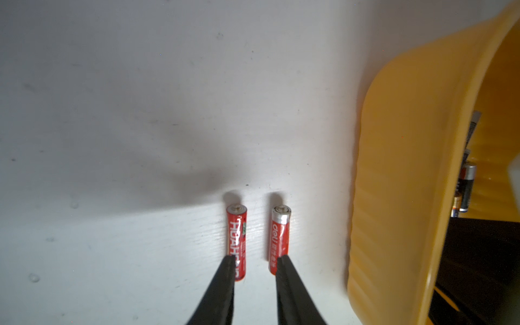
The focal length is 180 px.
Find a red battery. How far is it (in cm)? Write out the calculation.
Location: (237, 211)
Edges: (236, 204), (236, 280)
Size in the image = 280 - 204 = 76 px
Actual size ~ 4.8 cm
Depth = focal length * actual size / size in the image = 180 * 4.8 / 76 = 11.4 cm
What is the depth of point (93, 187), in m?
0.097
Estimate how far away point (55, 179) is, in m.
0.091
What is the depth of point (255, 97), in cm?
11.0
